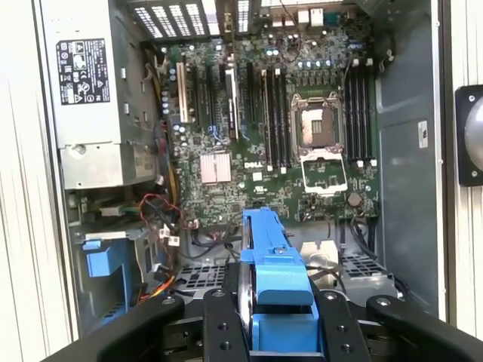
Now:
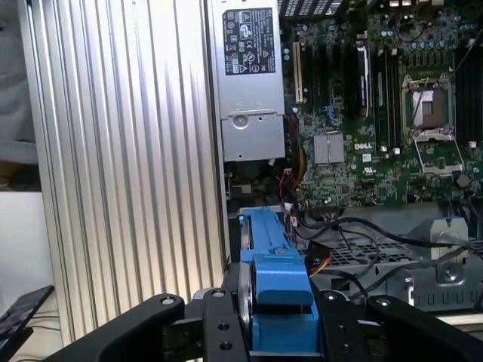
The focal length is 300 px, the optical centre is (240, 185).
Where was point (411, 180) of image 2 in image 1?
[303, 199]
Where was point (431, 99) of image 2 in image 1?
[320, 117]
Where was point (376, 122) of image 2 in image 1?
[266, 141]
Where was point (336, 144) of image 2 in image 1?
[223, 163]
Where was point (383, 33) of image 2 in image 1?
[269, 52]
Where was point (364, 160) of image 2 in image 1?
[254, 179]
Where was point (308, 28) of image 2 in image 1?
[195, 48]
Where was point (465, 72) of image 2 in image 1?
[354, 90]
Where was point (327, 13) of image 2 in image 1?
[211, 33]
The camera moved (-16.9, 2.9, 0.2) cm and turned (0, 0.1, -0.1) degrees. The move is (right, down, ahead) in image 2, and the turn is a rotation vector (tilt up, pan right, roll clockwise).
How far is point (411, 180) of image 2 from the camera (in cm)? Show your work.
Same point in image 1: (303, 199)
Lens distortion: small
Without the rotation = (303, 199) rotated by (0, -0.1, 0.1) degrees = (302, 199)
Disparity in x = 302 - 411 = -109 px
Pixels from centre = 302 - 240 = 62 px
Depth = (focal length · move right - pixels from centre · move ahead) / disparity = (300 · (-16.9) - 62 · 0.2) / (-109) = (-5070 - 12.4) / (-109) = -5082.4 / (-109) = 46.6 cm
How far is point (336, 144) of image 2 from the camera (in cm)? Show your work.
Same point in image 1: (223, 163)
Lens distortion: small
Without the rotation = (223, 163) rotated by (0, -0.1, 0.1) degrees = (223, 163)
Disparity in x = 223 - 336 = -113 px
Pixels from centre = 223 - 240 = -17 px
Depth = (focal length · move right - pixels from centre · move ahead) / disparity = (300 · (-16.9) - (-17) · 0.2) / (-113) = (-5070 - (-3.4)) / (-113) = -5066.6 / (-113) = 44.8 cm
